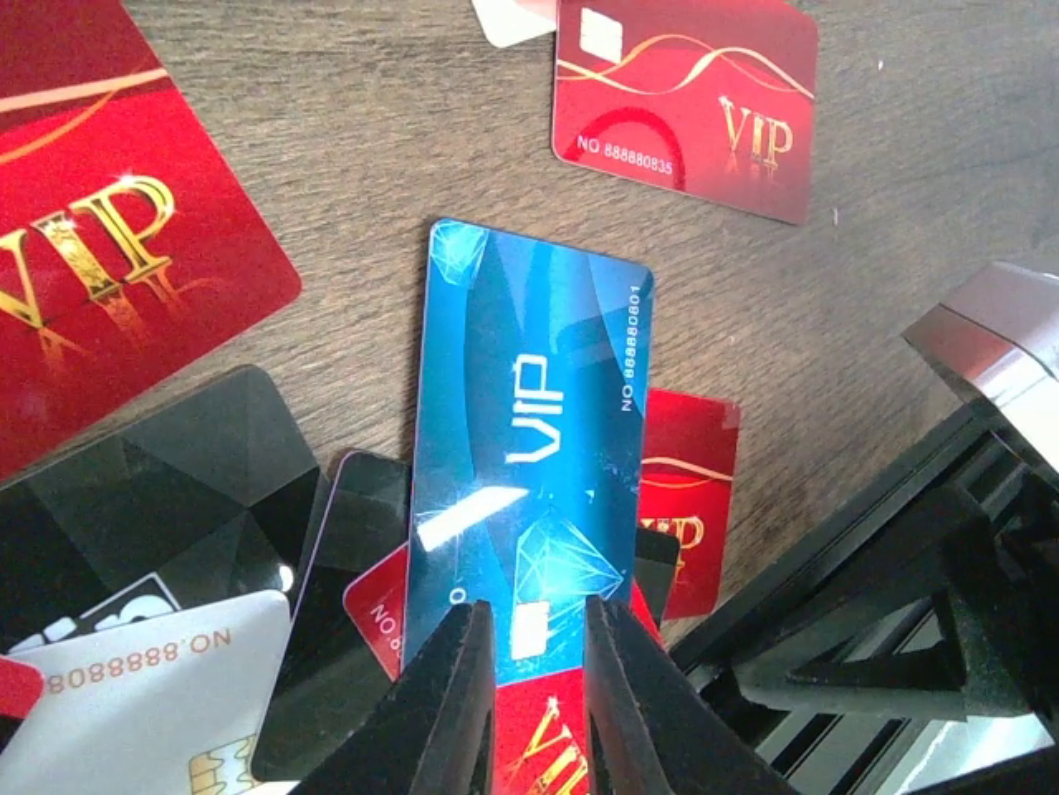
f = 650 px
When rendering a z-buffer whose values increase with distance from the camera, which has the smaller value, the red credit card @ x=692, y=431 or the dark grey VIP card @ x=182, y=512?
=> the dark grey VIP card
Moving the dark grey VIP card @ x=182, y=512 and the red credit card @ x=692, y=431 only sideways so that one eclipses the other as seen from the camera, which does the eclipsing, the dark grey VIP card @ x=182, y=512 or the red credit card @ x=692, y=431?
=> the dark grey VIP card
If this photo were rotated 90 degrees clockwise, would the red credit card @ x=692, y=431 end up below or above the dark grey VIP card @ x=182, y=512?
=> below
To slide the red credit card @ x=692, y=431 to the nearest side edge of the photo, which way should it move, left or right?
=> right
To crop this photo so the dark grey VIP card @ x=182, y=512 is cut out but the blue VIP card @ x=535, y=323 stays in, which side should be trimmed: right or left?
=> left
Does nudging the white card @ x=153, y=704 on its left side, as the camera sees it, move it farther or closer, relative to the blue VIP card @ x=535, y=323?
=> closer
